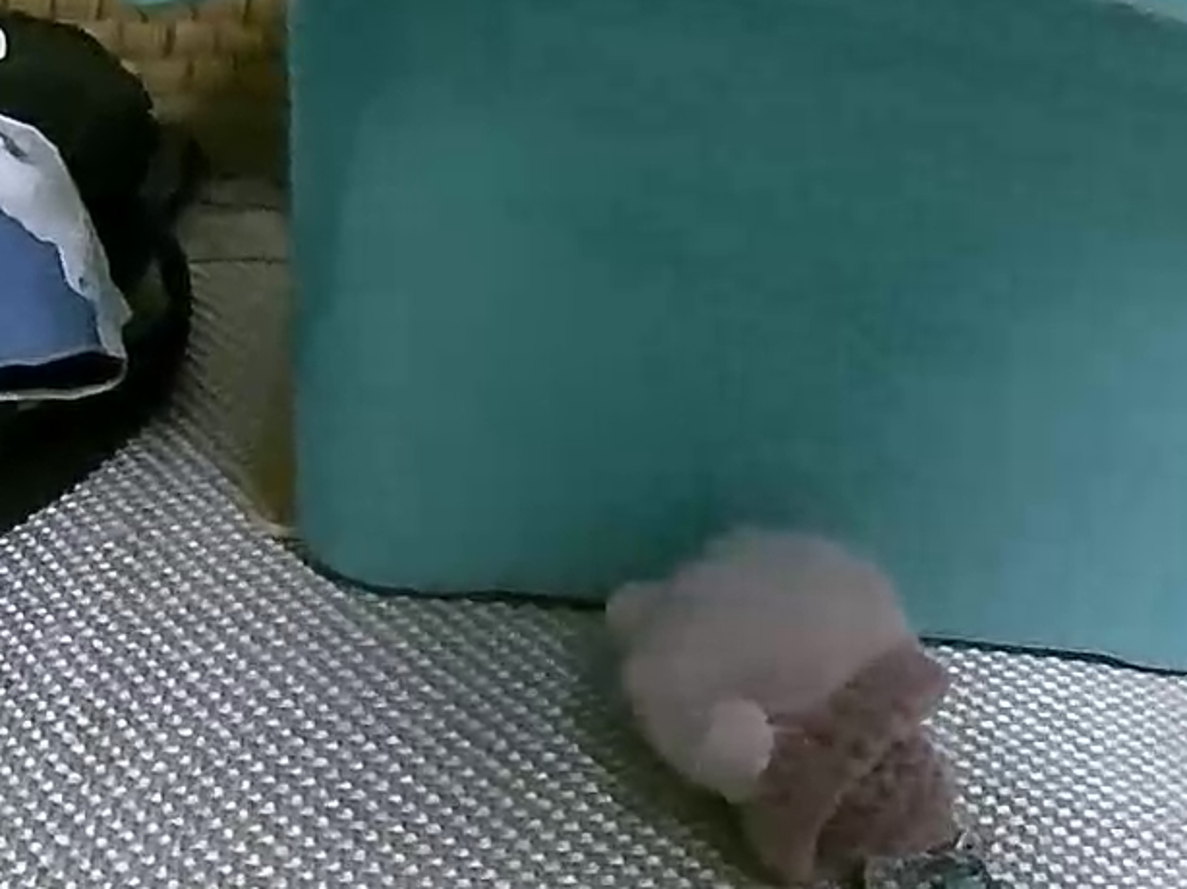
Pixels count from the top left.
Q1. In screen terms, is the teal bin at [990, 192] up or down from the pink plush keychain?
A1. up

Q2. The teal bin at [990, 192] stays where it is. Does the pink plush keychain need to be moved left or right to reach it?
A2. right

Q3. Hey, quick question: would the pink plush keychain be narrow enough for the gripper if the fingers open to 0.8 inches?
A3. no

